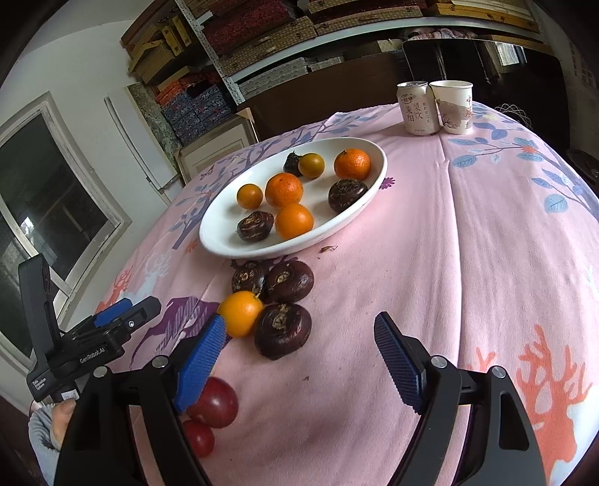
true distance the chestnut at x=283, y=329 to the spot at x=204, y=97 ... 153.6 cm
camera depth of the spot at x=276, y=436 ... 11.7 cm
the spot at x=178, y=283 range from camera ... 28.8 cm
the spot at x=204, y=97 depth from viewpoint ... 111.2 cm
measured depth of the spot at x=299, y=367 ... 15.1 cm
